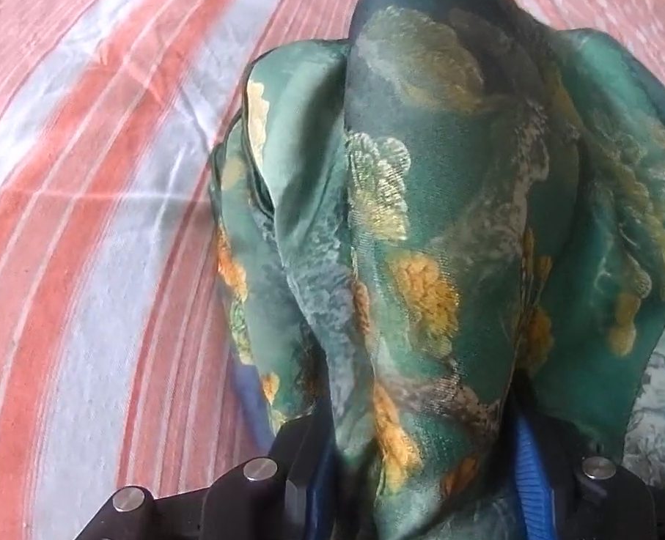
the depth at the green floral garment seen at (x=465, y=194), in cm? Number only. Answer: 7.7
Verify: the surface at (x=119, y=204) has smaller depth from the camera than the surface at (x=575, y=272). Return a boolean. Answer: false
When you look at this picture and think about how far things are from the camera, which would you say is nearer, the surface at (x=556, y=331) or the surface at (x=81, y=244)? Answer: surface at (x=556, y=331)
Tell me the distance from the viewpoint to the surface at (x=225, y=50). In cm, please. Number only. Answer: 21.8
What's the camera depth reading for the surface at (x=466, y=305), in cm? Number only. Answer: 7.7
